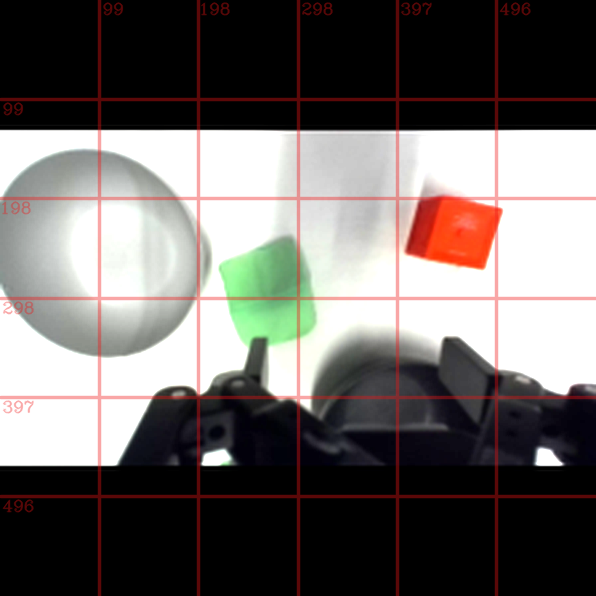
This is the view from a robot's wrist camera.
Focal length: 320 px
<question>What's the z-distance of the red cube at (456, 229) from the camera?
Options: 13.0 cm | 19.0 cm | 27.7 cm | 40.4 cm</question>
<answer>27.7 cm</answer>
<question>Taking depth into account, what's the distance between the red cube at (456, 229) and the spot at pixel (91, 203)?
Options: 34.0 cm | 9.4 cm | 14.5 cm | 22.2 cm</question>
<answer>34.0 cm</answer>
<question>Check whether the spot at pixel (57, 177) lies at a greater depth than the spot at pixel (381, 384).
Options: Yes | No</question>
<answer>No</answer>
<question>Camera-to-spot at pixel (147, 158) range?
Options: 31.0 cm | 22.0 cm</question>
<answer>31.0 cm</answer>
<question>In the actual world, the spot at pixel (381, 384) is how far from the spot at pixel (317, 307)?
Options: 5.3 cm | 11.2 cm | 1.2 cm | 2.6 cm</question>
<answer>11.2 cm</answer>
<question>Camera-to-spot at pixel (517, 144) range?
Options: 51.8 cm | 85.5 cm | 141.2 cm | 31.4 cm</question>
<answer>31.4 cm</answer>
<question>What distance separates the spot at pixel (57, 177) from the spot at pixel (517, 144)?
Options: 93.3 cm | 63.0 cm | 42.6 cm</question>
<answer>42.6 cm</answer>
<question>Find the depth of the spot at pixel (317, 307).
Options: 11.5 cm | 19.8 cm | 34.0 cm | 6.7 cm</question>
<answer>34.0 cm</answer>
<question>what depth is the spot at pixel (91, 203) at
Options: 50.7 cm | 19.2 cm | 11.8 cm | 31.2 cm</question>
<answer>31.2 cm</answer>
